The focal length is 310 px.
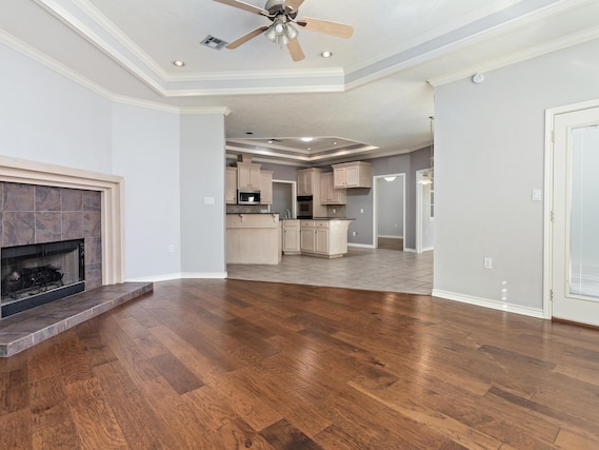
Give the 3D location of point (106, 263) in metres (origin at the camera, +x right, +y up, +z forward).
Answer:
(-2.60, -0.53, 4.10)

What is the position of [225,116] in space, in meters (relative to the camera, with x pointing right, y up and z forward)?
(-1.21, 1.79, 5.02)

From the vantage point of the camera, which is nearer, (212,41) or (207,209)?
(212,41)

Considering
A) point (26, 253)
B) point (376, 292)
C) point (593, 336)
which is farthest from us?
point (376, 292)

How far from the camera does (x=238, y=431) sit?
1434mm

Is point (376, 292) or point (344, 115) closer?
point (376, 292)

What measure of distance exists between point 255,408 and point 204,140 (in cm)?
414

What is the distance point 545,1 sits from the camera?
2.46 metres

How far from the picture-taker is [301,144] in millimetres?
8086

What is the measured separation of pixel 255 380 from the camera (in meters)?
1.88

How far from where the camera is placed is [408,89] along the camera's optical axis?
4.01 meters

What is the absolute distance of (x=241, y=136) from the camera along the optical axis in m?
6.40

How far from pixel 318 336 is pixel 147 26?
3.37 meters

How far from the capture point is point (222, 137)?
4.81m

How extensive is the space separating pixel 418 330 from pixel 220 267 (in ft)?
10.5

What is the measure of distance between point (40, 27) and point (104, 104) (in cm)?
148

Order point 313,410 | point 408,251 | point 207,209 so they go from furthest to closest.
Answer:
1. point 408,251
2. point 207,209
3. point 313,410

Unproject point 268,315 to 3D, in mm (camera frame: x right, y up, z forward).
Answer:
(-310, -920, 3101)

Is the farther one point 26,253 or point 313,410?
point 26,253

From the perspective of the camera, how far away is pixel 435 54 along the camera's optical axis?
3129mm

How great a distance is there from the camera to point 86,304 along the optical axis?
10.5 ft

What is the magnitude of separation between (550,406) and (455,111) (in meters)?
3.06

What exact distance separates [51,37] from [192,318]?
2.91 m
